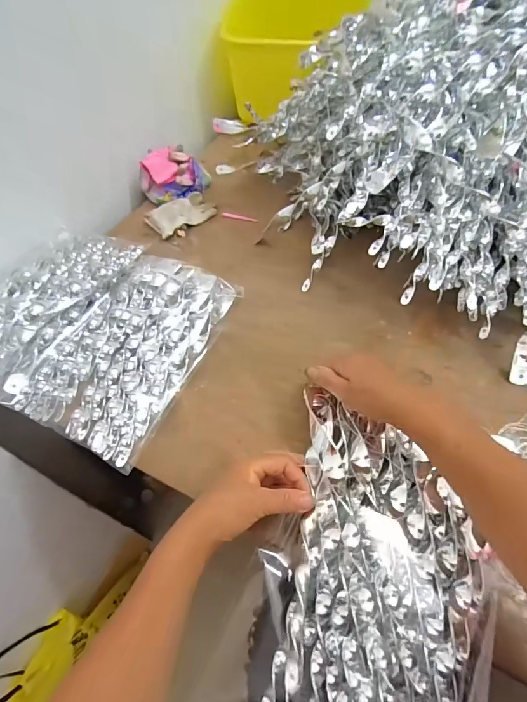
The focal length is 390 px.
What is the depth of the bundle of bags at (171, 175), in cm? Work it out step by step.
Endpoints: (140, 177), (211, 178)
Real size ≈ 14.1 cm
Size in pixels = sqrt((211 - 140)^2 + (178 - 177)^2) = 71 px
Distance from the camera = focal length * real size / size in pixels = 390 * 14.1 / 71 = 77.5 cm
